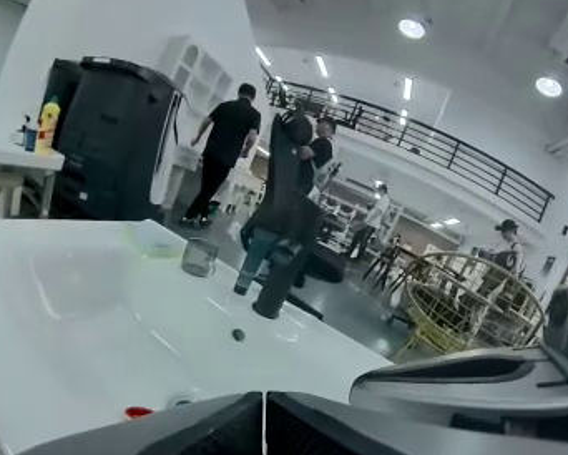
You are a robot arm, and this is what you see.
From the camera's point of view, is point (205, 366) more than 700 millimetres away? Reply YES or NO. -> NO
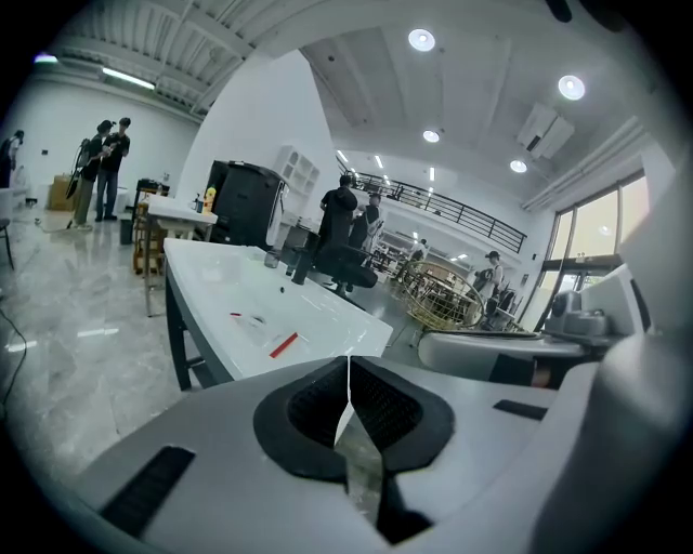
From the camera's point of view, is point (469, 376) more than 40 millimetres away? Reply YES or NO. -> YES
